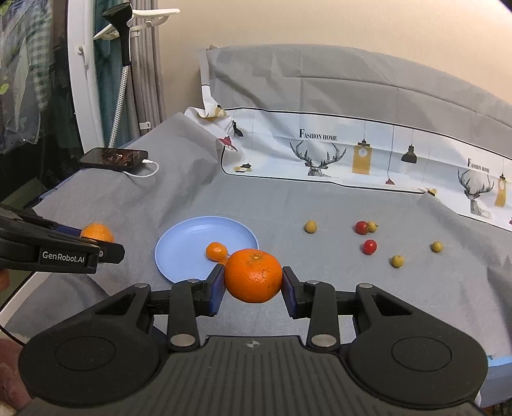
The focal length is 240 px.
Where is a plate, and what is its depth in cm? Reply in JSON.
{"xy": [189, 246], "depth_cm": 47.1}
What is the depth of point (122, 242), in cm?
37.9
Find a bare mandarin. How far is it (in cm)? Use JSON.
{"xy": [253, 276], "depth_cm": 12.4}
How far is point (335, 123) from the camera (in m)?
0.709
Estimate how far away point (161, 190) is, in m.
0.491
